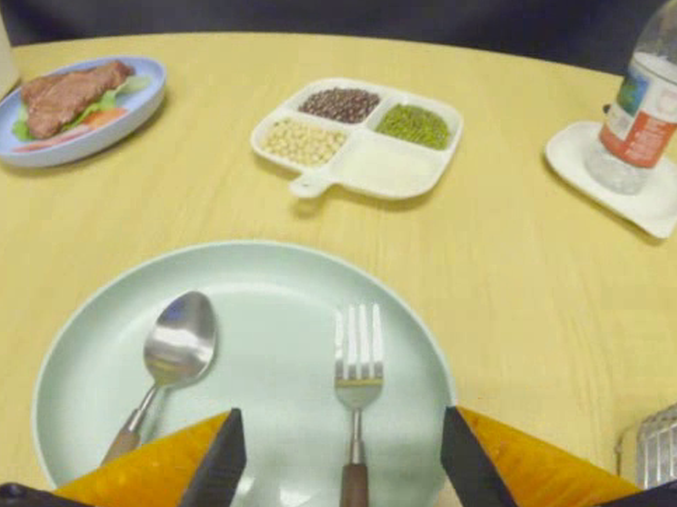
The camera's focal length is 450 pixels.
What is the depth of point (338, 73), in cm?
50.1
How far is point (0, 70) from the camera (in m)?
0.385
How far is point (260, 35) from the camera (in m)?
0.591
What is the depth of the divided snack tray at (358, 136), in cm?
38.3
